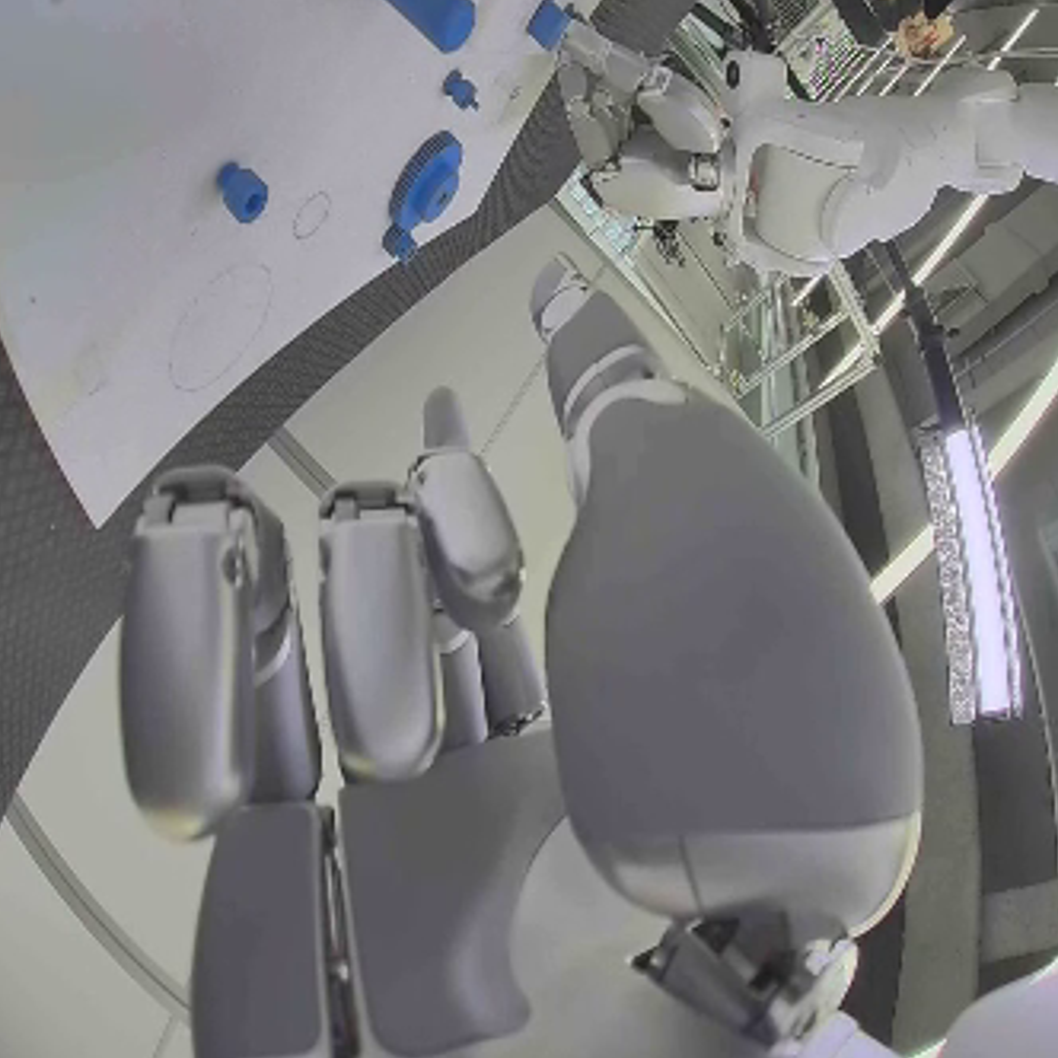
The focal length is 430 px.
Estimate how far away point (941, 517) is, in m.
0.49
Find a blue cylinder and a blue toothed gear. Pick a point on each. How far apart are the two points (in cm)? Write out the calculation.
Blue cylinder: pixel (240, 189), depth ≈ 10.2 cm
Blue toothed gear: pixel (431, 176), depth ≈ 24.7 cm
Offset across the image ≈ 8.6 cm
Depth offset = 24.7 - 10.2 = 14.5 cm
Straight-line distance = √(offset across the image² + depth offset²) = √(8.6² + 14.5²) = 16.9 cm
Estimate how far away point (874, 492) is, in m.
2.12
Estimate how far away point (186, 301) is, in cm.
13.1
